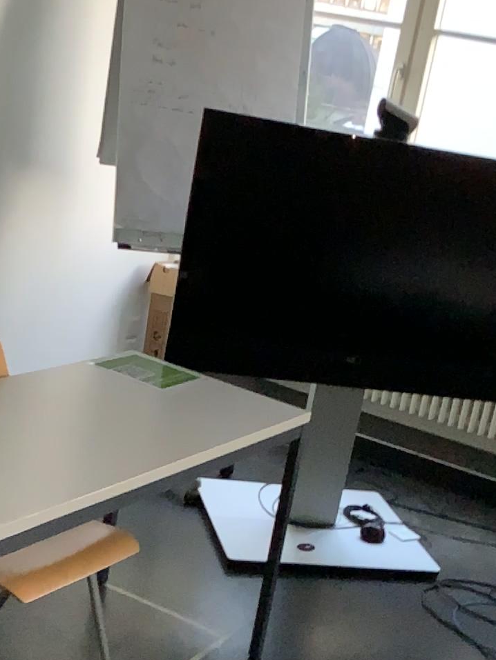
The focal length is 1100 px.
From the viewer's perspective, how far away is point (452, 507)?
14.3ft

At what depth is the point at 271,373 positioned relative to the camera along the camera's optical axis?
12.2 ft

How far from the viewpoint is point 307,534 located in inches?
150

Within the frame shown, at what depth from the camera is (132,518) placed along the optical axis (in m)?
3.76

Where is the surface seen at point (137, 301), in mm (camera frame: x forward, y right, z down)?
(4626, -464, -120)

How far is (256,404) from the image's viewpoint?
108 inches

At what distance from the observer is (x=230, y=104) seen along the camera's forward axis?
12.9ft

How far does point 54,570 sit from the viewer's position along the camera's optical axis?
225 centimetres

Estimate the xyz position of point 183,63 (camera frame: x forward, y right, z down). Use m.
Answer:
(3.85, -0.22, -0.92)

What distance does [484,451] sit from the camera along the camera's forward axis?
4620mm

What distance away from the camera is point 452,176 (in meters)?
3.67

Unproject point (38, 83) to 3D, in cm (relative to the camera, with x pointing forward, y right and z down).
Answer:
(388, -72, -85)
